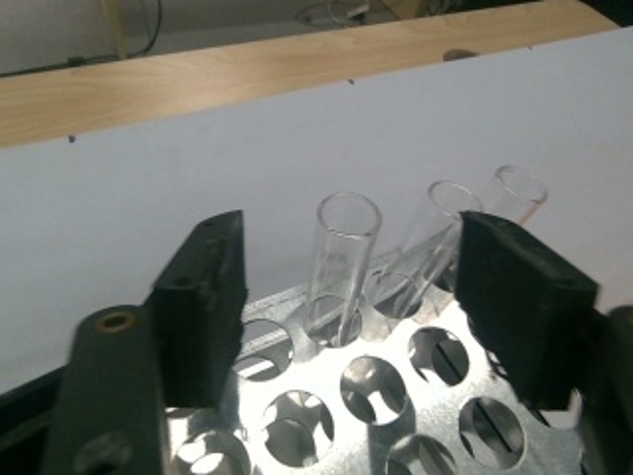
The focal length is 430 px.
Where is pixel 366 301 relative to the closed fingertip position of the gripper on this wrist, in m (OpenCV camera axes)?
(0.008, 0.013, 0.021)

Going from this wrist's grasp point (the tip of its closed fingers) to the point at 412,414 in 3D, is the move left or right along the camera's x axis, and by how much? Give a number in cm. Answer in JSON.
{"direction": "right", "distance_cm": 1.8}

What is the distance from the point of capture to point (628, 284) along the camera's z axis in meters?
0.25

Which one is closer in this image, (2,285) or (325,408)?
(325,408)

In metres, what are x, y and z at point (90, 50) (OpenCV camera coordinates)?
(-0.793, -0.654, 1.478)

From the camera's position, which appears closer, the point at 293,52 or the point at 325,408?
the point at 325,408

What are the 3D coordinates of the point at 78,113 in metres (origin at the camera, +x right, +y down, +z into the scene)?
(-0.169, -0.088, 0.300)

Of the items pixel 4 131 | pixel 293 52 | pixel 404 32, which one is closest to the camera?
pixel 4 131

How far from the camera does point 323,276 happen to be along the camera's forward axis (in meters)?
0.11

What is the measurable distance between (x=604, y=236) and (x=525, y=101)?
0.443 feet

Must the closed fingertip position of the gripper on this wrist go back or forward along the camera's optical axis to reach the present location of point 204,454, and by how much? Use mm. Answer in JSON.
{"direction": "back", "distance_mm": 27}

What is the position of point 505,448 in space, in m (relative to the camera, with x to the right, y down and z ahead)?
(0.051, 0.057, 0.115)

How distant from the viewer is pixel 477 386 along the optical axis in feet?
0.40

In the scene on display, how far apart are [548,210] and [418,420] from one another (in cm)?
21.6

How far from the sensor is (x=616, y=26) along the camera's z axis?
50.1 centimetres

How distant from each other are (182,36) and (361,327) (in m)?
1.71

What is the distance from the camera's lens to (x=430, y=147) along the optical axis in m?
0.30

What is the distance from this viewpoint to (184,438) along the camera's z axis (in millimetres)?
87

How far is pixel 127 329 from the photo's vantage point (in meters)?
0.07

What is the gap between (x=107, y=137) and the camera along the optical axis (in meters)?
0.26

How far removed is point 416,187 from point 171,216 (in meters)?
0.15

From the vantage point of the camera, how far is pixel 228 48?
1.227 ft

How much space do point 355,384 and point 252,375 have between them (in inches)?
1.17

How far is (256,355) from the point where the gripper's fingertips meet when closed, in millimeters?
36

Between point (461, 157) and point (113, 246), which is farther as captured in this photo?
point (461, 157)

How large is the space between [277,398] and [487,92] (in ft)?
1.06

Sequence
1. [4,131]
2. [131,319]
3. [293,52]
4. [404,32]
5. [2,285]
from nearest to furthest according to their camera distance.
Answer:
[131,319]
[2,285]
[4,131]
[293,52]
[404,32]
